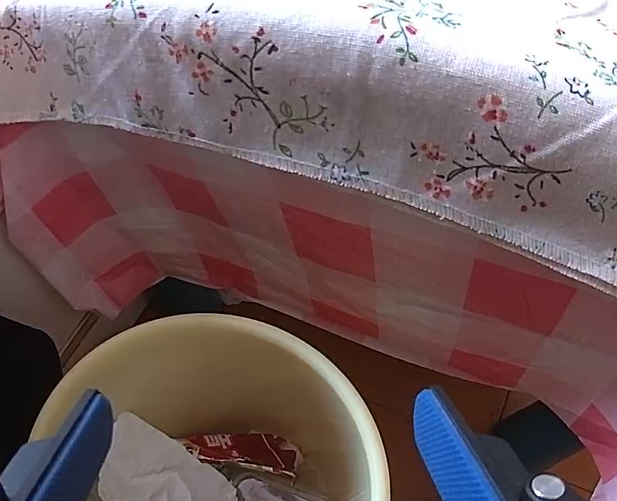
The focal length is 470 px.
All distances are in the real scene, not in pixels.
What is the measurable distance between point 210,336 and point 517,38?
0.238m

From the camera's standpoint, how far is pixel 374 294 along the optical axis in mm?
302

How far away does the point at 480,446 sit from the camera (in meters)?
0.088

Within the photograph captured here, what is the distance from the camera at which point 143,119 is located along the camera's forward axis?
0.751 ft

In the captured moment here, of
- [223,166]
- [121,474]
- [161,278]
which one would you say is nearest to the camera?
[223,166]

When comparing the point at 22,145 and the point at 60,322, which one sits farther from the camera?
the point at 60,322

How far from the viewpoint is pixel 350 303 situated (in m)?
0.330

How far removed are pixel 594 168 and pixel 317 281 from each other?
214mm

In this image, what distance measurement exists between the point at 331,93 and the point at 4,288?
32.2 centimetres

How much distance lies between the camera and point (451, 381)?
50.9 centimetres

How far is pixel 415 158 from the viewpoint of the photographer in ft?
0.588

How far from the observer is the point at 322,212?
0.828ft

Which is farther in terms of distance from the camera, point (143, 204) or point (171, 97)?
point (143, 204)

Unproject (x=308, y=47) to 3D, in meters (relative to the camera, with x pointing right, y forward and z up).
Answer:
(0.001, 0.165, 0.077)

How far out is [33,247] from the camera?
0.331 metres

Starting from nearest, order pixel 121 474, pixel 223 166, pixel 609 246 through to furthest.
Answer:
1. pixel 609 246
2. pixel 223 166
3. pixel 121 474

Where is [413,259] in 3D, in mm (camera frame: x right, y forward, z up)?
(58, 251, -5)

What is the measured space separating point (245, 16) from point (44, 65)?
14.9 centimetres

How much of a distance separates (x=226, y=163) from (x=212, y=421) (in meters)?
0.258

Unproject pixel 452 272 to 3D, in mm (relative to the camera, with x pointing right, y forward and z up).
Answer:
(78, 244, -11)

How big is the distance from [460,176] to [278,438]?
13.44 inches

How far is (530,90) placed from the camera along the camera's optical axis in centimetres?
14.1

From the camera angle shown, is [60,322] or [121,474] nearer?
[121,474]
